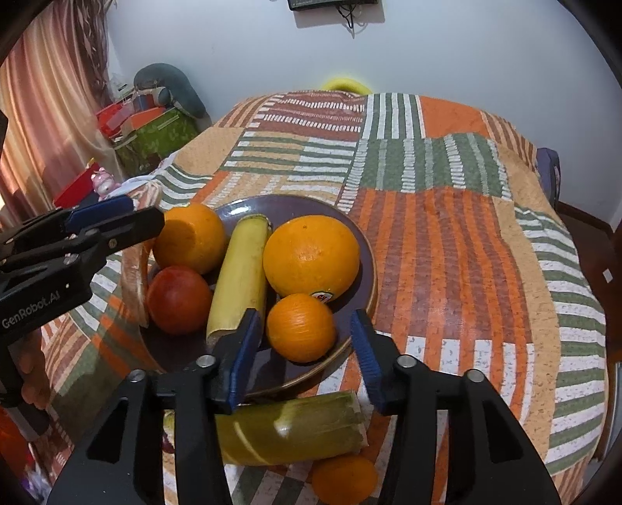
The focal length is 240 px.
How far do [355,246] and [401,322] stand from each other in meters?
0.060

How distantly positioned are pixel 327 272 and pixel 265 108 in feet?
1.323

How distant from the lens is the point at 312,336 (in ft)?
0.370

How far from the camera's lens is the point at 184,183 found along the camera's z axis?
0.329 m

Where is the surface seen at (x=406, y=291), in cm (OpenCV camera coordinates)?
(7.3, 2.5, 15.9)

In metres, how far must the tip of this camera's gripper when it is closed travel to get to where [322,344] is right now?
0.018

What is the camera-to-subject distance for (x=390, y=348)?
82 mm

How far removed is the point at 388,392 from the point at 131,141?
159.5 centimetres

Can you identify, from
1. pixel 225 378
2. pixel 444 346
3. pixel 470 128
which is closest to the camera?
pixel 225 378

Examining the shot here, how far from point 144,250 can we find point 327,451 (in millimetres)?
161

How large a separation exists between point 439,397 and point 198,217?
0.185 m

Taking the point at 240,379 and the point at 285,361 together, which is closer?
the point at 240,379

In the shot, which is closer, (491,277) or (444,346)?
(444,346)

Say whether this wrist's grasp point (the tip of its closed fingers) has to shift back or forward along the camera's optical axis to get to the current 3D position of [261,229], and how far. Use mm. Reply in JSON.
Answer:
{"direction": "forward", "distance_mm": 53}

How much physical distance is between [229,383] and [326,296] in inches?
3.22

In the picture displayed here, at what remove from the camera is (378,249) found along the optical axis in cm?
19.3

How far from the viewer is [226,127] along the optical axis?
387mm

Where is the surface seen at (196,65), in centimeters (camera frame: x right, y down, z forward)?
(-64.7, -116.0, 99.0)

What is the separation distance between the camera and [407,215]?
22.7 centimetres

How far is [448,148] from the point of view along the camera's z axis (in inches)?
10.19

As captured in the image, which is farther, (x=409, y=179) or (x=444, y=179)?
(x=409, y=179)

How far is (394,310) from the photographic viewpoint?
153 mm

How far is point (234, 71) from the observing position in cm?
100.5

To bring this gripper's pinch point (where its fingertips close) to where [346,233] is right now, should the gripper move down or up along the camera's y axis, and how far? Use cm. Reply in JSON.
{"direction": "up", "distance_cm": 5.1}

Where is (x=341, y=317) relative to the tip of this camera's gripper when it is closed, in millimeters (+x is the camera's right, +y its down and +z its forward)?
(22, 1, 16)

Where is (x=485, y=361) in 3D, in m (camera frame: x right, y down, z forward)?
(0.116, 0.067, 0.110)

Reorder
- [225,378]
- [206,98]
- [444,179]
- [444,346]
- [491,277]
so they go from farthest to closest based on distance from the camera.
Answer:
[206,98] > [444,179] > [491,277] > [444,346] > [225,378]
